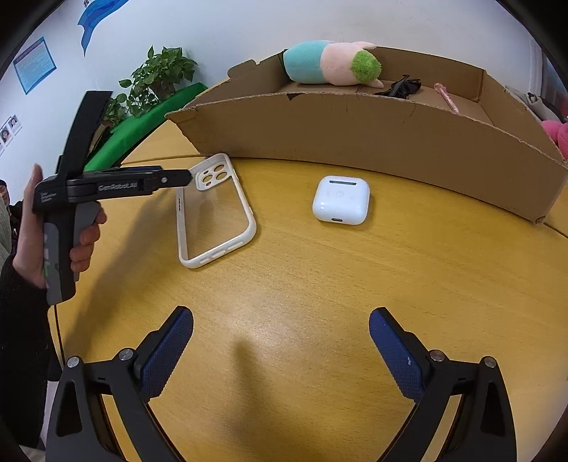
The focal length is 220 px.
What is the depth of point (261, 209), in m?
0.194
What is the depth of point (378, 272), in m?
0.136
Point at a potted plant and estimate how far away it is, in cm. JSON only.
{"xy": [156, 78], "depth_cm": 75.2}
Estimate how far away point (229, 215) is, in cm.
20.0
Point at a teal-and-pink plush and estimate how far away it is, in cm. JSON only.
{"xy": [330, 64], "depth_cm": 26.9}
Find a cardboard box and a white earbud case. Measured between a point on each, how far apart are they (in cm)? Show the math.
Cardboard box: at (355, 132), depth ≈ 15.0 cm
White earbud case: at (341, 200), depth ≈ 15.2 cm
Gap in the image plane ≈ 6.0 cm
Depth gap = 15.2 - 15.0 = 0.2 cm
Distance = sqrt(gap in the image plane^2 + depth gap^2) = sqrt(6.0^2 + 0.2^2) = 6.0 cm
